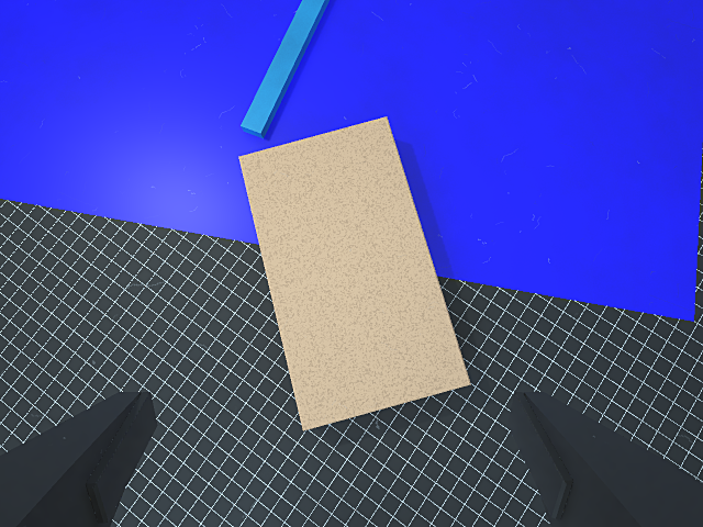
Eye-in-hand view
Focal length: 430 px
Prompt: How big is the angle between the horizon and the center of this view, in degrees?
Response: 79°

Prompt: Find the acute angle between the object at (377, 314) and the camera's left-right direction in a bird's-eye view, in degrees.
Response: 75°

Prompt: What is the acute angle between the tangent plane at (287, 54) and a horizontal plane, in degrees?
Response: 0°

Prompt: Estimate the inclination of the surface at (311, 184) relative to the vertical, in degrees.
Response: 90°

